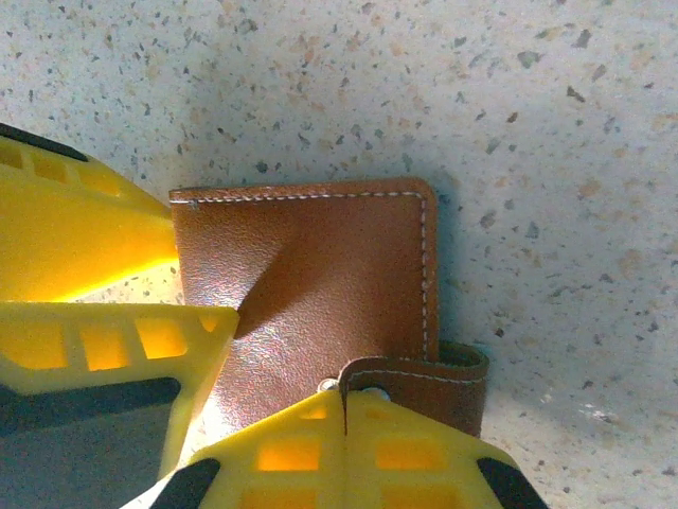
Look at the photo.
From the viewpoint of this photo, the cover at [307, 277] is 10 centimeters away.
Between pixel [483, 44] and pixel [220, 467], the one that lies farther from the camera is pixel [483, 44].
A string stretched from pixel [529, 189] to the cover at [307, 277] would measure 5 centimeters.
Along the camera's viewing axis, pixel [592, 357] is 9 centimeters out.
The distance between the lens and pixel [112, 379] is 7 centimeters.
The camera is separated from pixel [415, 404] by 10 centimeters.
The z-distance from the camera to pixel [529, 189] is 9 centimeters.
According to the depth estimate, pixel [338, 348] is 10 centimeters from the camera.
